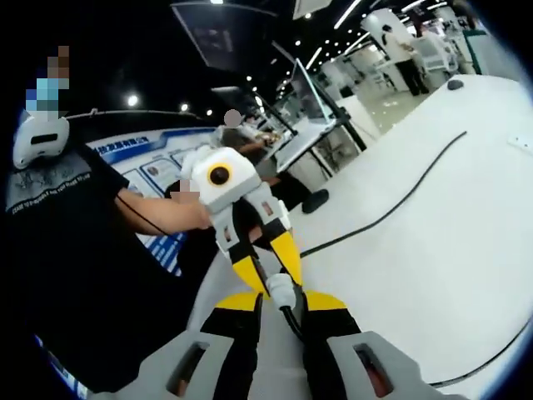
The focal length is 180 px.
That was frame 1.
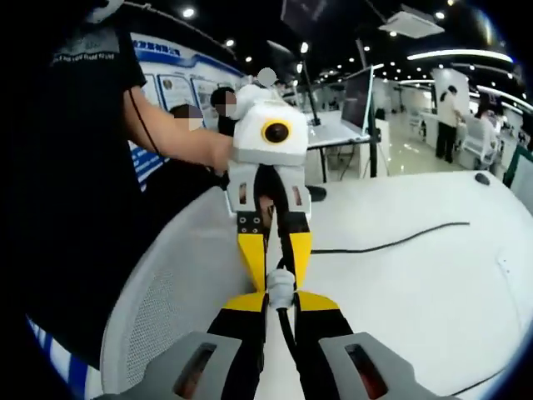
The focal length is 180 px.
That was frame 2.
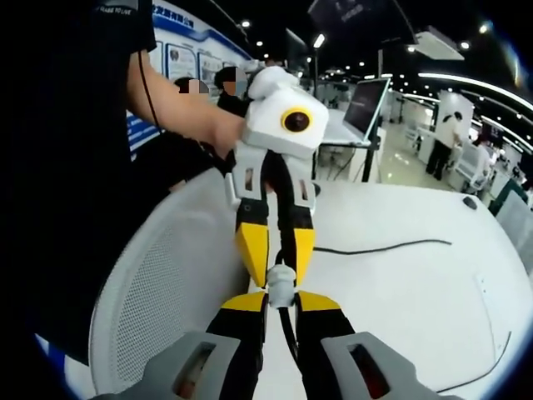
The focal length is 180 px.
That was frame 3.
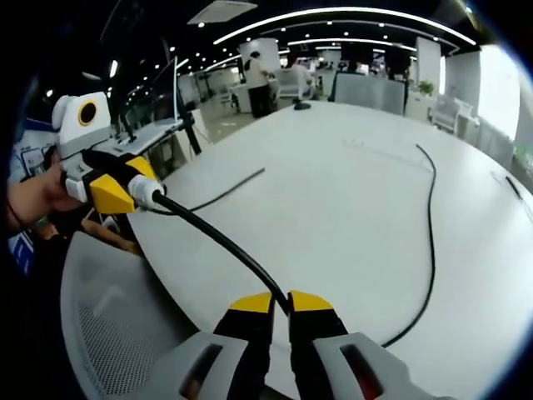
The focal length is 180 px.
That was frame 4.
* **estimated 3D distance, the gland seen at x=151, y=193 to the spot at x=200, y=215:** 27 centimeters
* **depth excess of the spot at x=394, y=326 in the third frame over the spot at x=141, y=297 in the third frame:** 3 centimeters
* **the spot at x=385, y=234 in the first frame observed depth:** 27 centimeters
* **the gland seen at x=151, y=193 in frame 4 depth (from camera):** 10 centimeters
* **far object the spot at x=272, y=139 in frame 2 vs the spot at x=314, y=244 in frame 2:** the spot at x=314, y=244 in frame 2
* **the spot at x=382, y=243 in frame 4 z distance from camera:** 24 centimeters
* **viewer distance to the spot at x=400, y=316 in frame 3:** 20 centimeters
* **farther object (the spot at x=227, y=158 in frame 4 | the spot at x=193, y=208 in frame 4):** the spot at x=227, y=158 in frame 4
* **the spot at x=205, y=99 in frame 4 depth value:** 439 centimeters
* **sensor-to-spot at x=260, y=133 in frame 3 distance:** 15 centimeters
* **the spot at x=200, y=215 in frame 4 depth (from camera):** 35 centimeters
